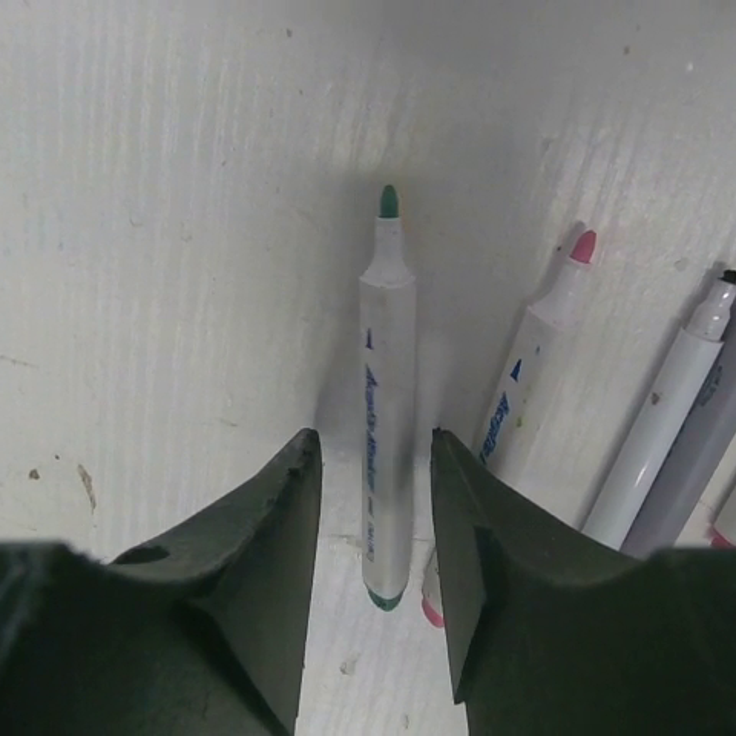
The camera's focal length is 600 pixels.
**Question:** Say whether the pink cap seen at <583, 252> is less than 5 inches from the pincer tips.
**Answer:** Yes.

